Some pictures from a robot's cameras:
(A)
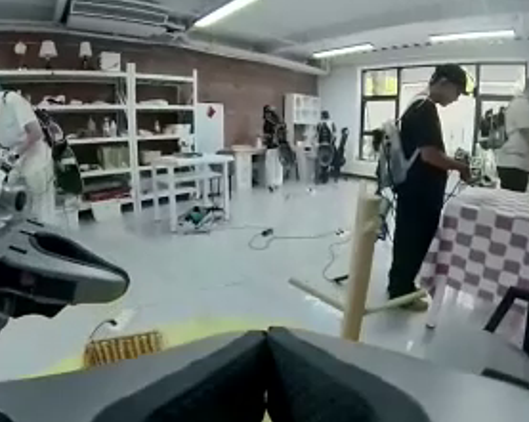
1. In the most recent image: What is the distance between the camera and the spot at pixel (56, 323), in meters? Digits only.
1.54
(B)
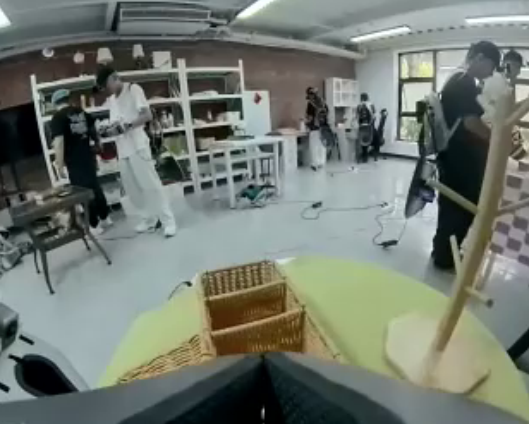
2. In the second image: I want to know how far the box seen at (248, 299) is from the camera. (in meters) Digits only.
0.35
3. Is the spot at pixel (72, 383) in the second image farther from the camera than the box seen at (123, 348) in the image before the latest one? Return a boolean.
False
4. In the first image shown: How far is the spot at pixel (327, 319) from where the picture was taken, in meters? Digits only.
1.71
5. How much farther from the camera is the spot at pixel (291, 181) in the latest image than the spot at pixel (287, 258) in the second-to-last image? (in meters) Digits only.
1.62
